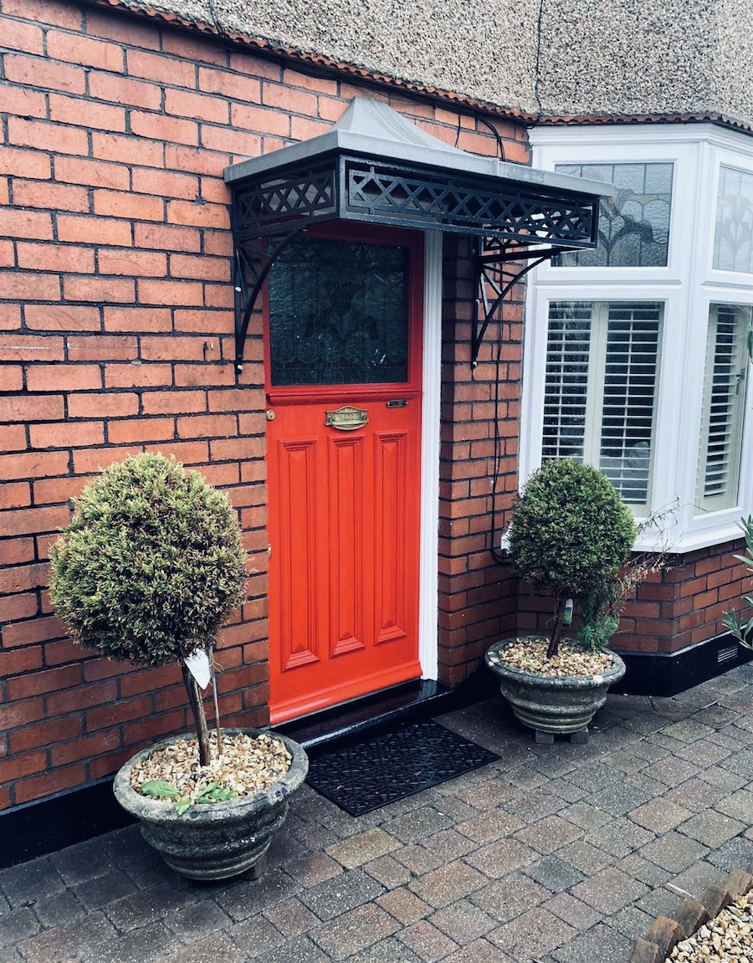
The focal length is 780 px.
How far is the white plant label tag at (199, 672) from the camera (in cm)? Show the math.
Endpoints: (190, 654), (208, 684)
Actual span ≈ 12.7 cm
Span in the image = √((208 - 190)² + (684 - 654)²) = 35 px
Distance = focal length × actual span / span in the image = 780 × 12.7 / 35 = 283.0 cm
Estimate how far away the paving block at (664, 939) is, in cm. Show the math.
Endpoints: (683, 931), (659, 960)
Actual span ≈ 11.2 cm
Span in the image = √((683 - 659)² + (960 - 931)²) = 38 px
Distance = focal length × actual span / span in the image = 780 × 11.2 / 38 = 229.9 cm
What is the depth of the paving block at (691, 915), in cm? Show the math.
Endpoints: (681, 932), (706, 909)
Actual span ≈ 10.4 cm
Span in the image = √((706 - 681)² + (932 - 909)²) = 34 px
Distance = focal length × actual span / span in the image = 780 × 10.4 / 34 = 238.6 cm
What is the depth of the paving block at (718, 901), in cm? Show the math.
Endpoints: (725, 888), (705, 908)
Actual span ≈ 9.3 cm
Span in the image = √((725 - 705)² + (908 - 888)²) = 28 px
Distance = focal length × actual span / span in the image = 780 × 9.3 / 28 = 259.1 cm
